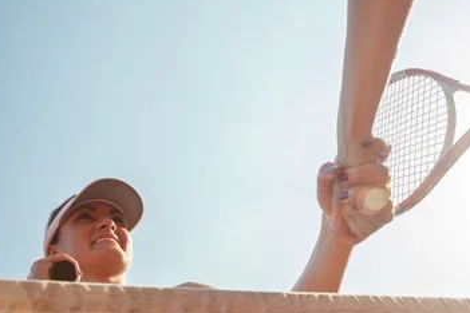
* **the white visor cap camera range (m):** 1.130
